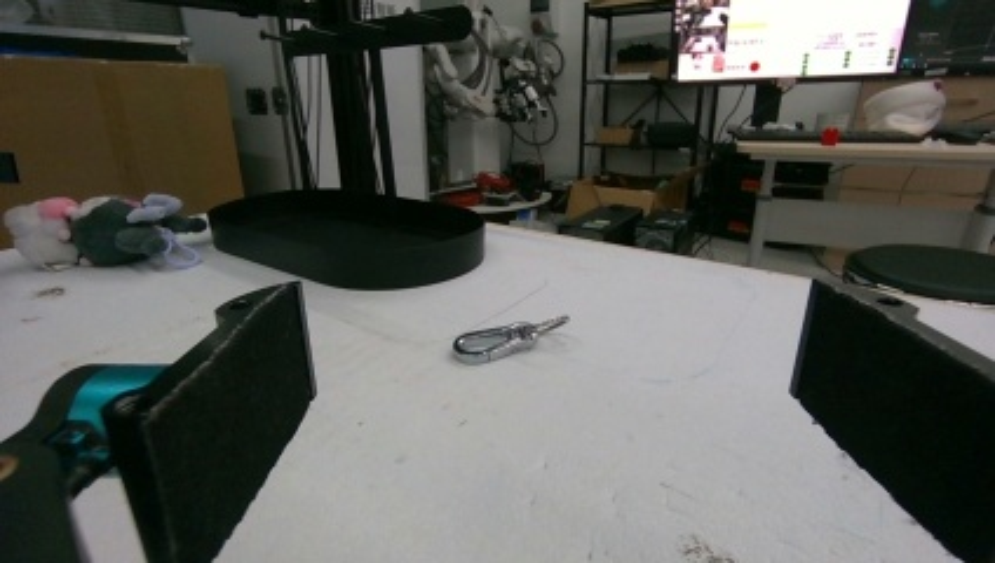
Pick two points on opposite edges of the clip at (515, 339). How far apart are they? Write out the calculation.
True size ≈ 5.6 cm
Opposite edges: (453, 352), (550, 332)
Size in pixels = √((550 − 453)² + (352 − 332)²) = 99 px
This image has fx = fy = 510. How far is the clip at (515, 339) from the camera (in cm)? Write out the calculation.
Distance = focal length × true size ÷ size in pixels = 510 × 5.6 ÷ 99 = 28.8 cm
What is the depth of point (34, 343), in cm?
29.9
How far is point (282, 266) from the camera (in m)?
0.410
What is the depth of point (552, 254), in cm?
44.6
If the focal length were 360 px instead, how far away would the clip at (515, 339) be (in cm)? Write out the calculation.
Distance = focal length × true size ÷ size in pixels = 360 × 5.6 ÷ 99 = 20.4 cm
